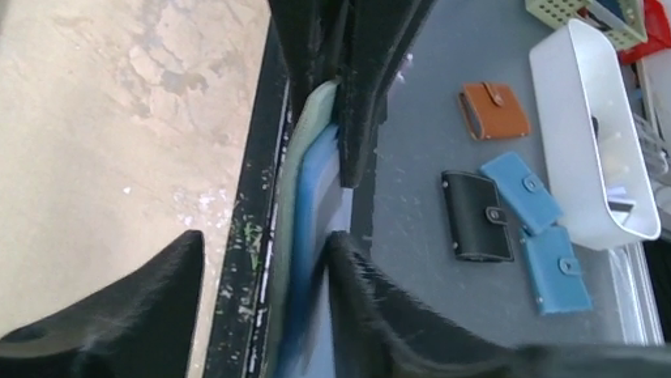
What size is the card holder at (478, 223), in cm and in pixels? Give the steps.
Actual span ≈ 10.5 cm
Edges: (469, 172), (484, 260)
Apparent span = sqrt((484 - 469)^2 + (260 - 172)^2) = 89 px
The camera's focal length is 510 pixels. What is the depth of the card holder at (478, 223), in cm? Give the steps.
Depth = focal length * actual span / apparent span = 510 * 10.5 / 89 = 60.2 cm
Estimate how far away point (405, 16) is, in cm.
11.5
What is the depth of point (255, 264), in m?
0.469
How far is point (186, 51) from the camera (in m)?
0.522
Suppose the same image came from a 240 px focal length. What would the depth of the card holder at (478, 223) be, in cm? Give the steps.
Depth = focal length * actual span / apparent span = 240 * 10.5 / 89 = 28.3 cm
